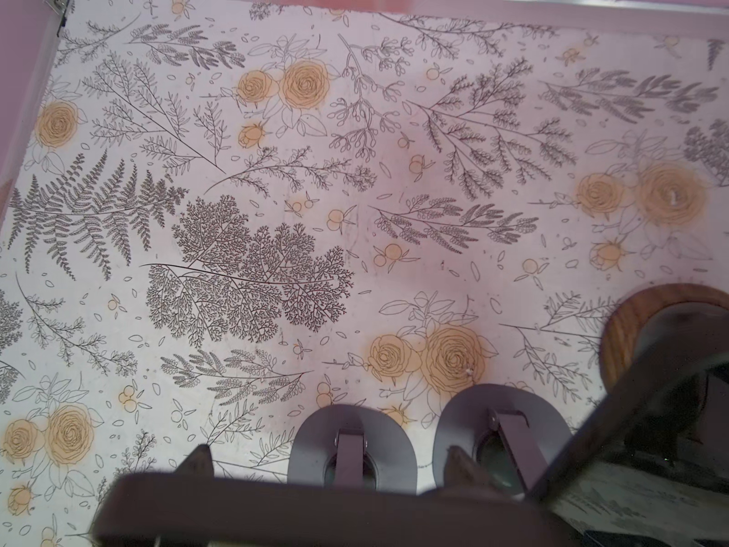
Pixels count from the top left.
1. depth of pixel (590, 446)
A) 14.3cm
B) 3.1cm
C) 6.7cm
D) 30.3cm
C
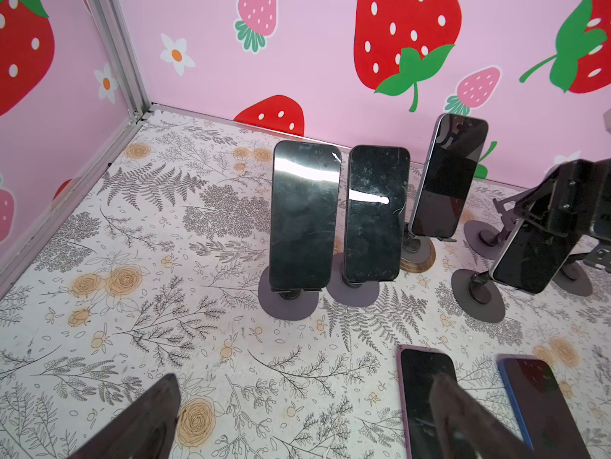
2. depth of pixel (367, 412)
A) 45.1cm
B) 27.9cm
B
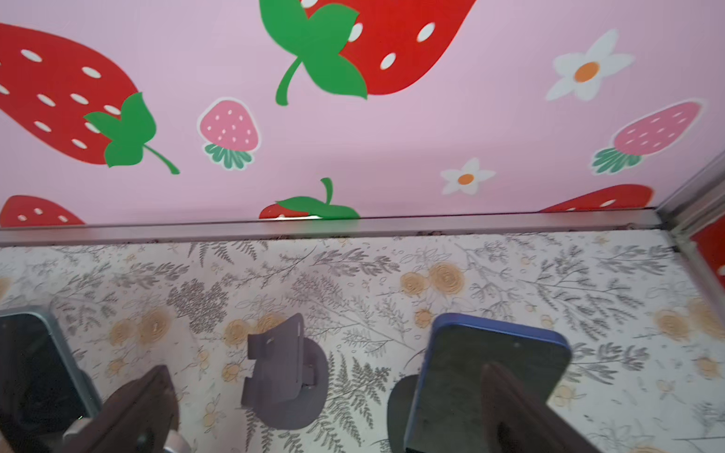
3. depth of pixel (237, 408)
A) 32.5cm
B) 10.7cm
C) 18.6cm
A
